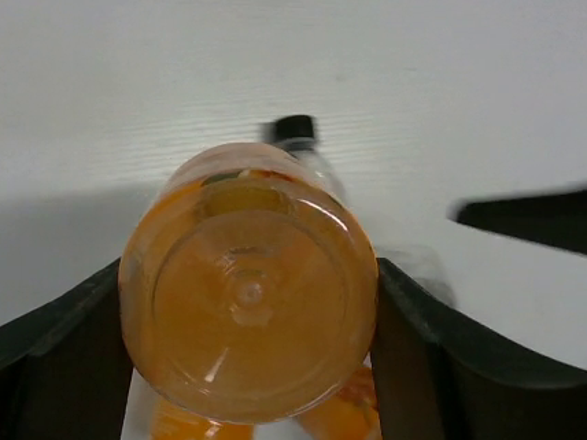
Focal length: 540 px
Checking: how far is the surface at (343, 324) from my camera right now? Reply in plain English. Roughly 5.1 inches from the viewpoint.
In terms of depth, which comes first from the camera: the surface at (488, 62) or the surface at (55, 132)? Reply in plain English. The surface at (55, 132) is nearer the lens.
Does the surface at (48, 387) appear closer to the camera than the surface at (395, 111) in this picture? Yep
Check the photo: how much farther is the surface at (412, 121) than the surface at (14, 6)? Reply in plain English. The gap is 3.9 inches.
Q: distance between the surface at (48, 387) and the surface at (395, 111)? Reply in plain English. Approximately 14.2 inches.
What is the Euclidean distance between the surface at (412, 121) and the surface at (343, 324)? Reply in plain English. About 12.2 inches.
